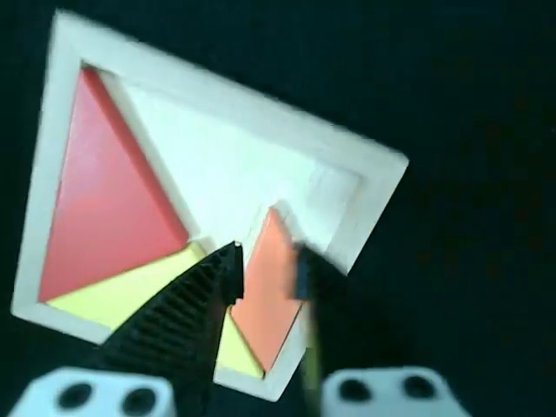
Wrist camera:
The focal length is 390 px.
**Question:** Tell me the distance from the viewpoint to the point at (199, 280). Give it in centimeters.
**Answer:** 11.2 centimeters.

**Question:** Find the depth of the yellow triangle at (140, 281). Give it in centimeters.
**Answer:** 16.4 centimeters.

**Question:** Quick check: how far is the red triangle at (105, 192) from the yellow triangle at (140, 281)? Give it in centimeters.
**Answer:** 4.0 centimeters.

